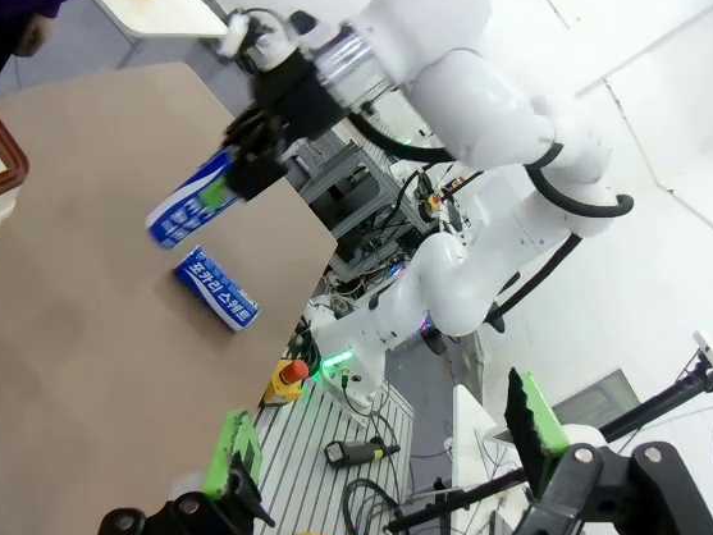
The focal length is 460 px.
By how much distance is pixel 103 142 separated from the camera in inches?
24.90

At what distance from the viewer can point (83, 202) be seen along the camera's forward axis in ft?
1.80

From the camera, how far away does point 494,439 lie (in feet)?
4.12

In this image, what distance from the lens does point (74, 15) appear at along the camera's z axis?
2.15 meters

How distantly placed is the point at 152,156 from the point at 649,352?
3245 mm

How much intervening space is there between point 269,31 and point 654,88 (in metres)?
4.45

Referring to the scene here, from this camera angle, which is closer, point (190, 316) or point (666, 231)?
point (190, 316)

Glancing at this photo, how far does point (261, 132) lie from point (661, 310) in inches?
136.68

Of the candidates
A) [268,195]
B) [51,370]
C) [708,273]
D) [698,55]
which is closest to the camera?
[51,370]

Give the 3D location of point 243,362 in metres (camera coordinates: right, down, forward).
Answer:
(-0.164, 0.138, 0.651)

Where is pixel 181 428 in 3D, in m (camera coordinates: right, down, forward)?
(-0.207, 0.188, 0.498)

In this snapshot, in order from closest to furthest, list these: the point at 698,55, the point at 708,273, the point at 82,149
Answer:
1. the point at 82,149
2. the point at 708,273
3. the point at 698,55

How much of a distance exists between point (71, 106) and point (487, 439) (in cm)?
130.1

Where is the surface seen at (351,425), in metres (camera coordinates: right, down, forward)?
(-0.011, 0.353, 0.998)

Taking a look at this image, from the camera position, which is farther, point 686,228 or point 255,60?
point 686,228

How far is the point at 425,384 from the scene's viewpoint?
10.481 feet

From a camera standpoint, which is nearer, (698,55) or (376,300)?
(376,300)

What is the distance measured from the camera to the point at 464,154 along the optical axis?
44.3cm

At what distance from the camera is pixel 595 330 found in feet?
10.90

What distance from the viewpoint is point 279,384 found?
2.667 feet

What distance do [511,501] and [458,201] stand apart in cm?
223.2

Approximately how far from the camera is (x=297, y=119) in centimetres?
42.3

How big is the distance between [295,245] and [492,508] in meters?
0.83
